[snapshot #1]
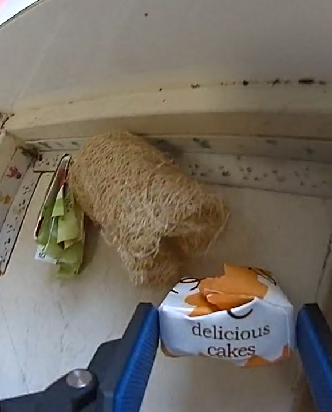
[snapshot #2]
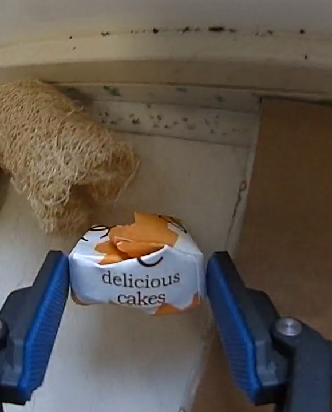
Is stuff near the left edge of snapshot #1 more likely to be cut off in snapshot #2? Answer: Yes.
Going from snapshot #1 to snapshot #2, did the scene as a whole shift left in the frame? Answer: Yes.
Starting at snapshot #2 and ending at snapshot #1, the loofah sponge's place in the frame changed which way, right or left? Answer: Right.
